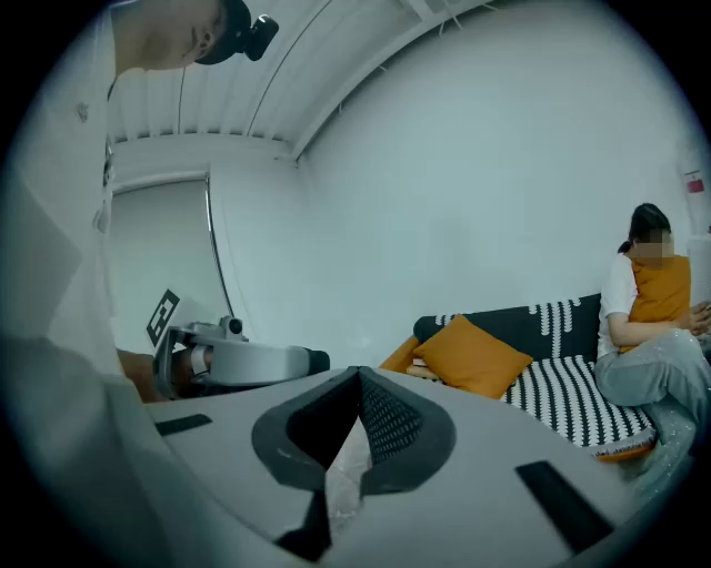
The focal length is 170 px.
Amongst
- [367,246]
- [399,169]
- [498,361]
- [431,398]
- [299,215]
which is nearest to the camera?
[431,398]

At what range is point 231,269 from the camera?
1189 mm

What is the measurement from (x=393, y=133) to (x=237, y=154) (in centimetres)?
160.4

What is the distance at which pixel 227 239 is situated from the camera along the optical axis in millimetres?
1198

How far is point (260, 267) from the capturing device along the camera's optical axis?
135.3 cm

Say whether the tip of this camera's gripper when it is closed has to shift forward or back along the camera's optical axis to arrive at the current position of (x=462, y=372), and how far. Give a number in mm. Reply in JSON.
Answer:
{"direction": "forward", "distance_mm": 555}

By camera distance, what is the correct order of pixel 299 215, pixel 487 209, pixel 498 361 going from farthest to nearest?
1. pixel 299 215
2. pixel 487 209
3. pixel 498 361

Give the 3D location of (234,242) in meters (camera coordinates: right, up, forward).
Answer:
(-1.050, 0.349, 1.240)

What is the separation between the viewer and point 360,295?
160.5cm

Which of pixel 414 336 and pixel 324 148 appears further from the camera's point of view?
pixel 324 148

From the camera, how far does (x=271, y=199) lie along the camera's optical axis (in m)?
1.52

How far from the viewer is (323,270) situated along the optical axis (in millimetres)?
1778

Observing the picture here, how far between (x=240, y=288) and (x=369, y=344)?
1.30 metres

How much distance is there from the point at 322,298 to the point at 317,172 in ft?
4.67

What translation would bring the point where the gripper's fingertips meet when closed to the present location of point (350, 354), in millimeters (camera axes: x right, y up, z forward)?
(-66, -754, 1693)

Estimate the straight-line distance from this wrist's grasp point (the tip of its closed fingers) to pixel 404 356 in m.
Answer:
1.05

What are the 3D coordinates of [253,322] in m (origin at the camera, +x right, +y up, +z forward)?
(-0.844, -0.324, 1.231)

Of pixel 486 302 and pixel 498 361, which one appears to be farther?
pixel 486 302

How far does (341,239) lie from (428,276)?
0.90 metres

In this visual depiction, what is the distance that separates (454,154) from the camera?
2.676 feet

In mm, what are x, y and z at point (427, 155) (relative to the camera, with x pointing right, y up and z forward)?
(479, 870, 937)

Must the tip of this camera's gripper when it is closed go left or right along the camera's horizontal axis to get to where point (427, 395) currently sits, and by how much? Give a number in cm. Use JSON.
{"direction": "right", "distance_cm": 4.2}

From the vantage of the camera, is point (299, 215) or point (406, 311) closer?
point (406, 311)

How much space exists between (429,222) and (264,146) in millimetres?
1983

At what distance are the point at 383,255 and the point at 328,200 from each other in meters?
0.87

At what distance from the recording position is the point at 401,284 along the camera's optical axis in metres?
1.30

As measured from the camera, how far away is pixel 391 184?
46.17 inches
